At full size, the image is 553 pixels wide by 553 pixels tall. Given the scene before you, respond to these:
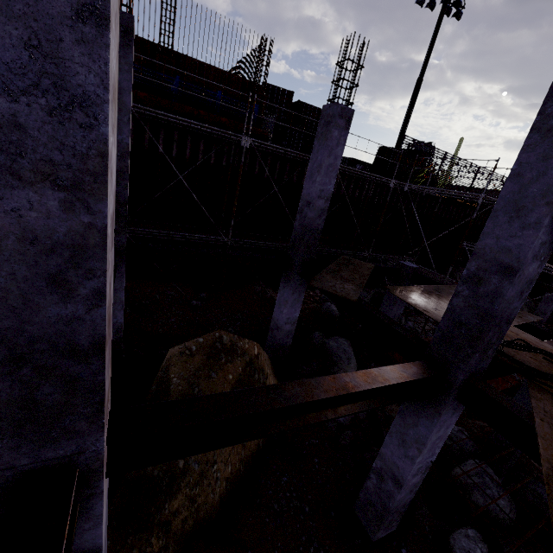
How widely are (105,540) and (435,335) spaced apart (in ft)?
15.8

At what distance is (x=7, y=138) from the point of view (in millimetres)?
1130

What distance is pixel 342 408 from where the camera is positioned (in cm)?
346

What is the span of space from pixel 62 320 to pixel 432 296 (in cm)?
798

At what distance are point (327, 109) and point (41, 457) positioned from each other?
26.5 ft

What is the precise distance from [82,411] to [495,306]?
457 centimetres

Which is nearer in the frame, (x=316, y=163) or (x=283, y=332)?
(x=316, y=163)

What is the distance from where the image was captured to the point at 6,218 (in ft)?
4.02

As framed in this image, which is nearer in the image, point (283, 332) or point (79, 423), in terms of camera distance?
point (79, 423)

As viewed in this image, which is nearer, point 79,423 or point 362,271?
point 79,423

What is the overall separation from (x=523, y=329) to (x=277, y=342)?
272 inches

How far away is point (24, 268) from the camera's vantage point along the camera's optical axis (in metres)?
1.32

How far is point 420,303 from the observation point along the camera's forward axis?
21.7ft

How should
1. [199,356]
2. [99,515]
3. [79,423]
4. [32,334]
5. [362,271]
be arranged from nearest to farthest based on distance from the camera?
[32,334] → [79,423] → [99,515] → [199,356] → [362,271]

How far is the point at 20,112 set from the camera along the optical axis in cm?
112

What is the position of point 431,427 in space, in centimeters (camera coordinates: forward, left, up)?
(436, -244, -238)

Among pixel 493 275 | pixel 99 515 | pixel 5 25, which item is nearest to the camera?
pixel 5 25

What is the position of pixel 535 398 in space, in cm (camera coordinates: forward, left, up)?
(392, -367, -173)

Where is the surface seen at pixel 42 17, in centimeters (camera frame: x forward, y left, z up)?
(104, 88, 98)

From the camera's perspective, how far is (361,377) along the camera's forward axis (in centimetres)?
355

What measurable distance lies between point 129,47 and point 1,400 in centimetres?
584

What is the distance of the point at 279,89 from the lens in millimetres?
20891

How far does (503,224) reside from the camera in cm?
362
